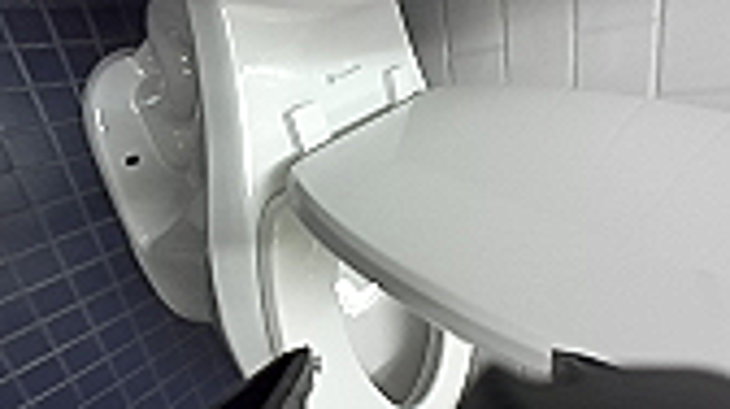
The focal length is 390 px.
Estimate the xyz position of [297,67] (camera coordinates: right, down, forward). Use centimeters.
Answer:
(-5.5, -13.0, 34.3)

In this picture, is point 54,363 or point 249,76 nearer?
point 249,76

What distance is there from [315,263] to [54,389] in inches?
20.15

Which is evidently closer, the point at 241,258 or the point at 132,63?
the point at 241,258

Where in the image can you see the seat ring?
(306, 284)

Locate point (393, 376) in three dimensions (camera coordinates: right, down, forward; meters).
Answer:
(0.043, 0.207, 0.501)

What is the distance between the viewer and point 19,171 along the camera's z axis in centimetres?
53.1

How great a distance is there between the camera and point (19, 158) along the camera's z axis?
0.530 m

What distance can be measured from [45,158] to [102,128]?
0.277ft

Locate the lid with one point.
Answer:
[523, 206]

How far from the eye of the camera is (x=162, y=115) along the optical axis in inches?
24.45

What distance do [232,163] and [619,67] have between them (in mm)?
471

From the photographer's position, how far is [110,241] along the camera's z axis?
0.620 meters

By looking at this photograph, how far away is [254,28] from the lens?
30.8 cm

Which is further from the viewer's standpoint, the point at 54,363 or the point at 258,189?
the point at 54,363

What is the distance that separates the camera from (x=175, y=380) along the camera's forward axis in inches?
28.06

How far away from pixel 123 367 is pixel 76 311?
12.6 centimetres

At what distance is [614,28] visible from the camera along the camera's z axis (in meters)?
0.465

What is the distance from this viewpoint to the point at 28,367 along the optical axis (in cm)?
54.7
